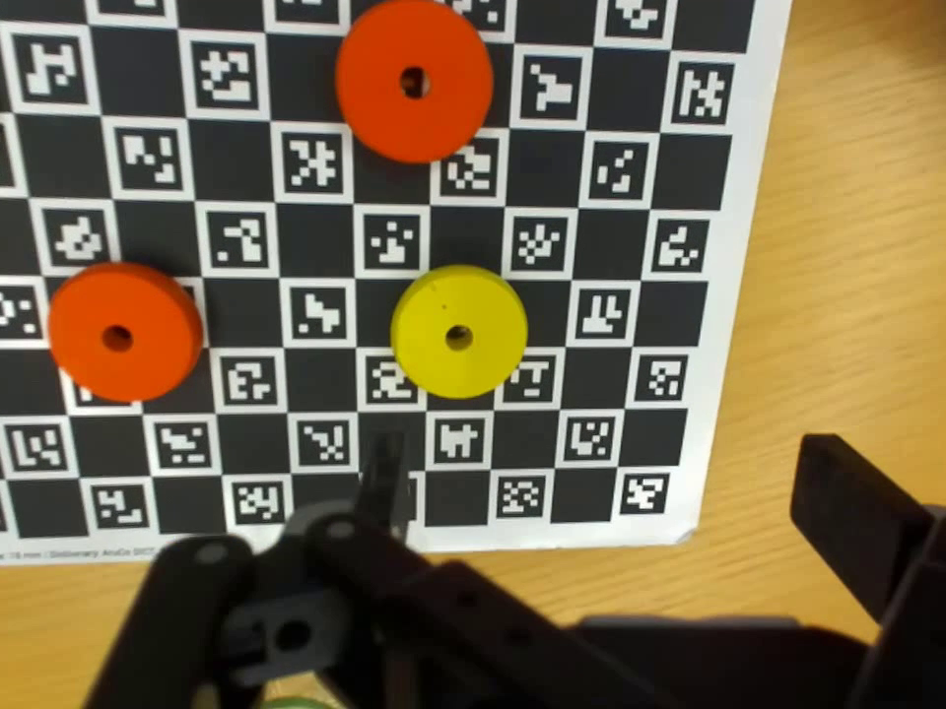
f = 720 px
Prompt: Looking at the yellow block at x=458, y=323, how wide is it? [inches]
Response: about 1.4 inches

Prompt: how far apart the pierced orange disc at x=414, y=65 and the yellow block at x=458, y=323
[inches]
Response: about 2.5 inches

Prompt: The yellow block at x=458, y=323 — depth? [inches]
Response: about 7.6 inches

